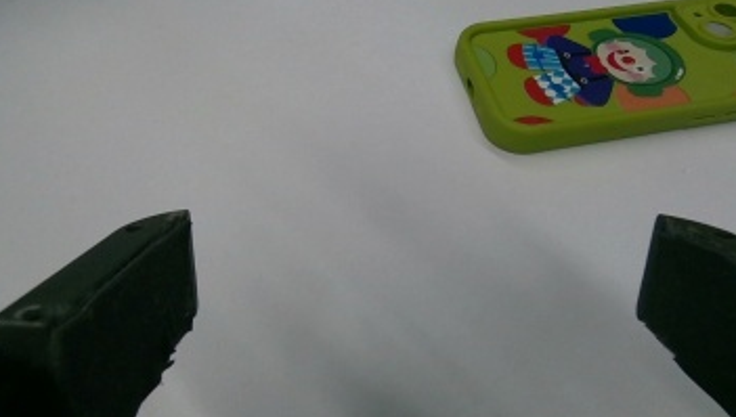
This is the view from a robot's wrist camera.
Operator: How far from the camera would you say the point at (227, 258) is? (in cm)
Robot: 16.6 centimetres or so.
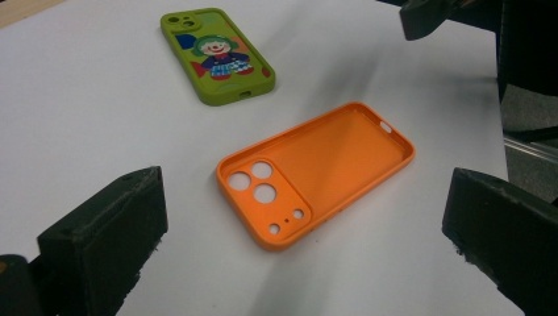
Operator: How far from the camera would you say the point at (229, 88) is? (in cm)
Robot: 25.2 centimetres or so.
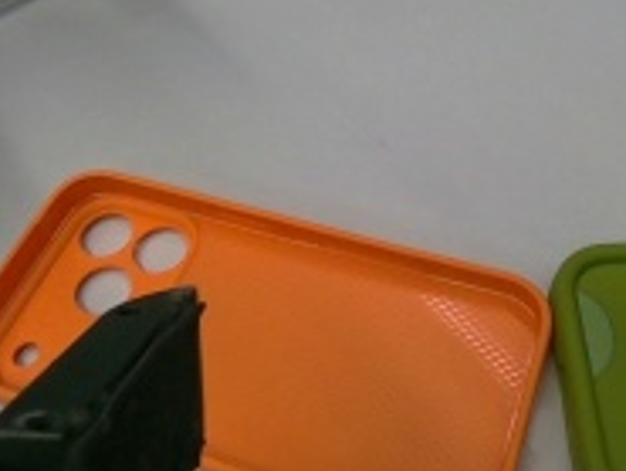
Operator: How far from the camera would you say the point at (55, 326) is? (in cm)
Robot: 22.0 centimetres or so.
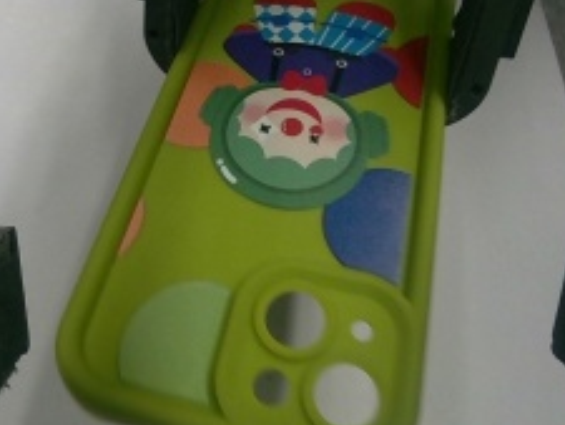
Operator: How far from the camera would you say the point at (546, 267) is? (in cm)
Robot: 21.5 centimetres or so.
